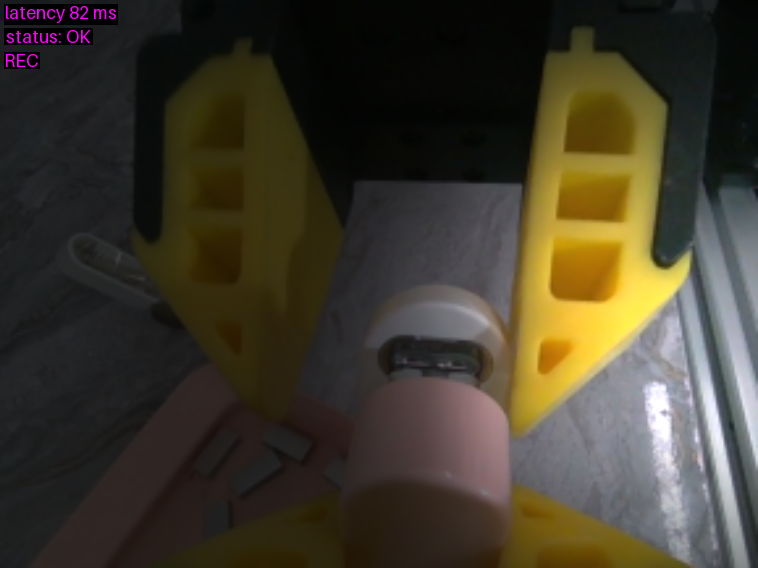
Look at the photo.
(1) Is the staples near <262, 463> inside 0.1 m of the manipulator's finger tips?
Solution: no
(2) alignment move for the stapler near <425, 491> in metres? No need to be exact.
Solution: right: 0.00 m, then up: 0.03 m
